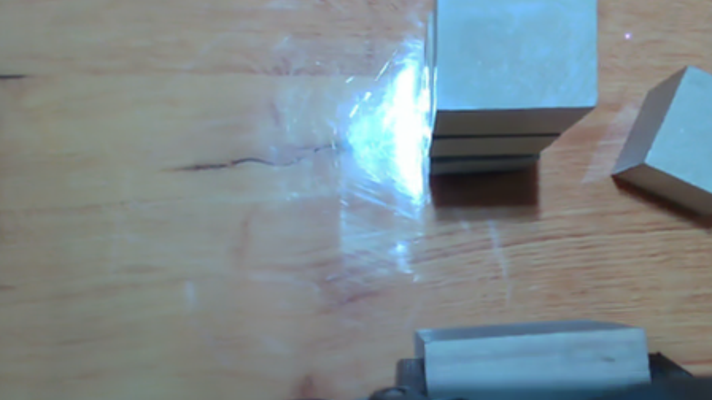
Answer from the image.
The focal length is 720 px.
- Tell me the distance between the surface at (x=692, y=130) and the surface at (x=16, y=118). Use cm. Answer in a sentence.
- distance from the surface at (x=692, y=130) to the surface at (x=16, y=118) is roughly 38.9 centimeters
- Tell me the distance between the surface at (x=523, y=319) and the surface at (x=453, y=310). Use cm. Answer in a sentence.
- distance from the surface at (x=523, y=319) to the surface at (x=453, y=310) is roughly 4.2 centimeters
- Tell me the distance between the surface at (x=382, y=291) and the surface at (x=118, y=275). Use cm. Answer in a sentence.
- distance from the surface at (x=382, y=291) to the surface at (x=118, y=275) is roughly 15.7 centimeters
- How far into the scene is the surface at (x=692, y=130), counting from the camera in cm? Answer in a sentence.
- In this image, the depth of the surface at (x=692, y=130) is roughly 36.3 centimeters.
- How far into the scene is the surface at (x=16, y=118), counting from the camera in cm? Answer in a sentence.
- Looking through the camera, the surface at (x=16, y=118) is about 45.2 centimeters away.
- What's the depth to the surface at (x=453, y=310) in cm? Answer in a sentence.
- The depth of the surface at (x=453, y=310) is 42.6 centimeters.
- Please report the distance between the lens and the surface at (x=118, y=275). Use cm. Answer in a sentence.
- Looking through the camera, the surface at (x=118, y=275) is about 44.1 centimeters away.
